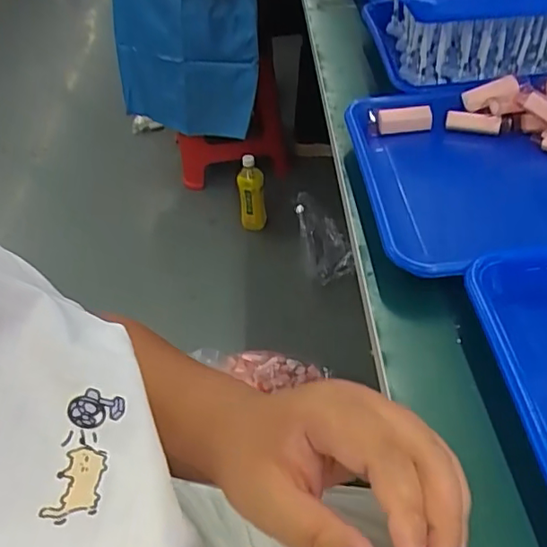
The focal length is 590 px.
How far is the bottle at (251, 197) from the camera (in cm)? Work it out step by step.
Edge pixels: (248, 154), (254, 231)
Physical size ≈ 20.3 cm
Apparent size = √((254 - 248)² + (231 - 154)²) = 77 px
Depth = focal length · physical size / apparent size = 590 · 20.3 / 77 = 155.5 cm
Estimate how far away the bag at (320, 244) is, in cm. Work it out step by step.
Edge pixels: (305, 191), (323, 285)
Physical size ≈ 24.1 cm
Apparent size = √((323 - 305)² + (285 - 191)²) = 96 px
Depth = focal length · physical size / apparent size = 590 · 24.1 / 96 = 148.1 cm
